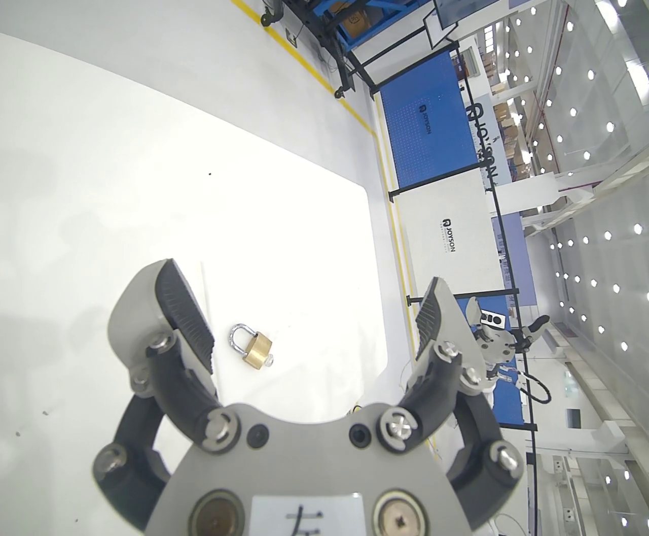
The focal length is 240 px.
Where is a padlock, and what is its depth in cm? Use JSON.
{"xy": [257, 354], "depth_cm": 36.1}
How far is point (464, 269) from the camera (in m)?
2.811
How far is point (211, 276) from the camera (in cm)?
32.7
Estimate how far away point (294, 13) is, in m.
2.018
